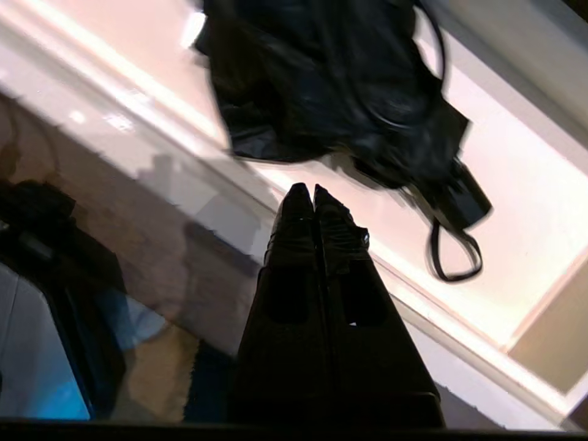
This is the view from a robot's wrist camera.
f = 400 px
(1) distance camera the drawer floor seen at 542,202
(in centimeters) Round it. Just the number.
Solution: 32
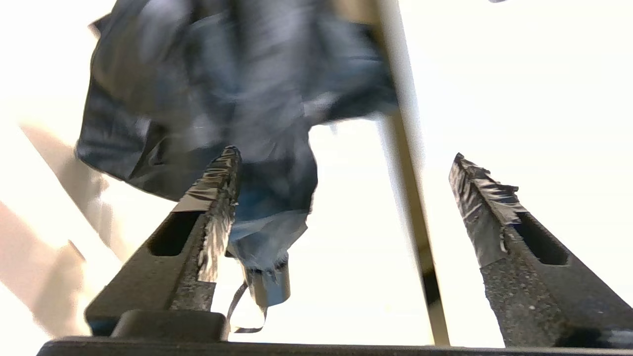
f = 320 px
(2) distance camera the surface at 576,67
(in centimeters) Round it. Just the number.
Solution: 19
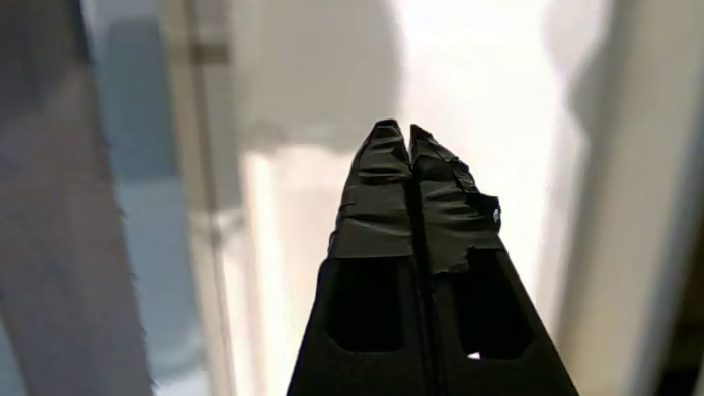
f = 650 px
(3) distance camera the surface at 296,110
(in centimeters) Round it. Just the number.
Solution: 29
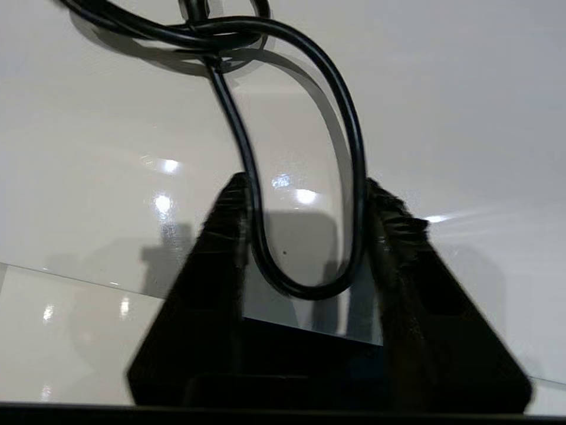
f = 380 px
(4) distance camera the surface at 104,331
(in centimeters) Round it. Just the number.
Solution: 24
